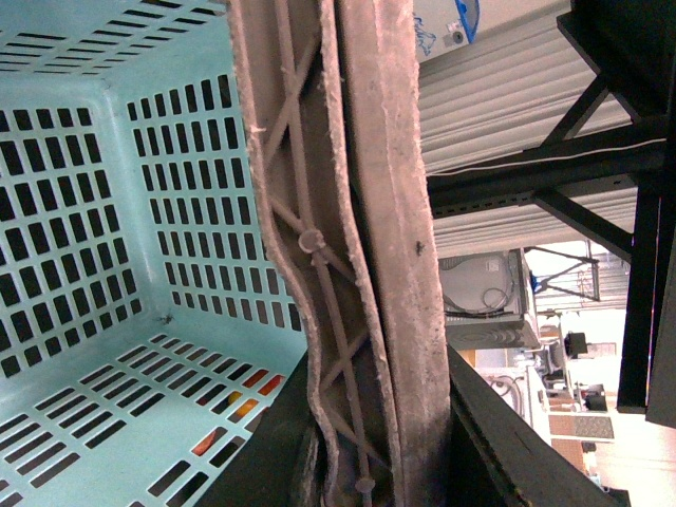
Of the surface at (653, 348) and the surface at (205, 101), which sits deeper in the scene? the surface at (653, 348)
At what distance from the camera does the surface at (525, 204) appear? 77.7 cm
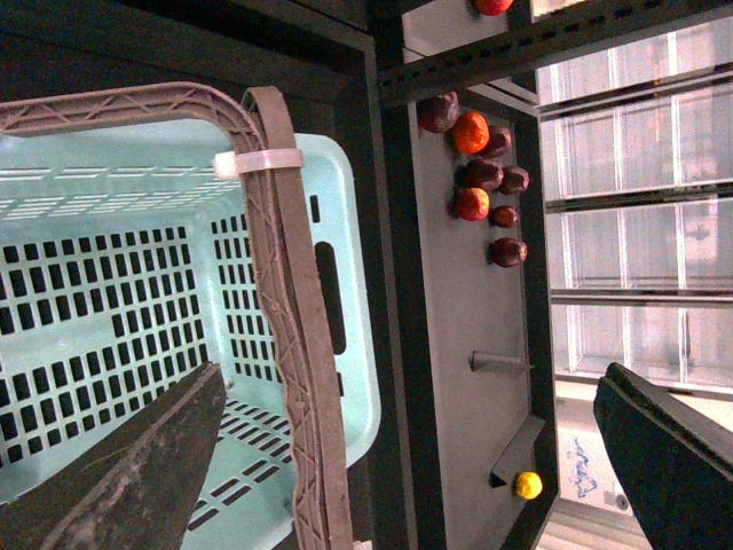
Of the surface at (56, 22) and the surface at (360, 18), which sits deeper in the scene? the surface at (360, 18)
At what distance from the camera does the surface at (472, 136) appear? 98.2 cm
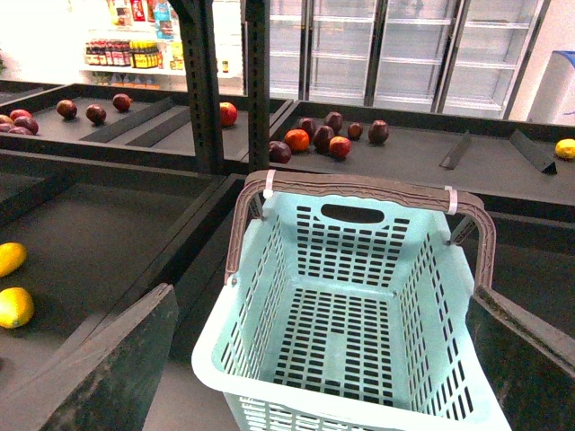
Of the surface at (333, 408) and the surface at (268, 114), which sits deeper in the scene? the surface at (268, 114)
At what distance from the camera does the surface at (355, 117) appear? 158.7 cm
